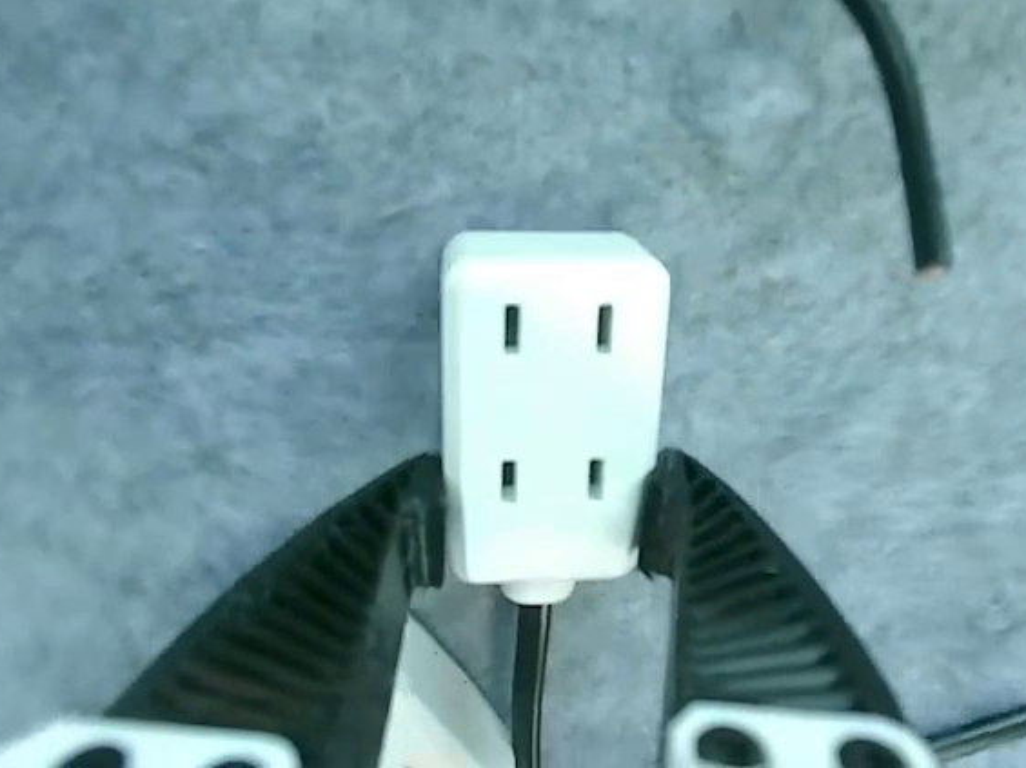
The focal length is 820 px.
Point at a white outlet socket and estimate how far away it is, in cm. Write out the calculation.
Pixel: (554, 407)
Endpoints: (442, 417), (660, 417)
Apparent size = 660 − 442 = 218 px
True size ≈ 2.9 cm
Distance = focal length × true size ÷ apparent size = 820 × 2.9 ÷ 218 = 10.9 cm
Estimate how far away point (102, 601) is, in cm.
13.1
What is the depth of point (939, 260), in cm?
13.0
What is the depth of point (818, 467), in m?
0.138
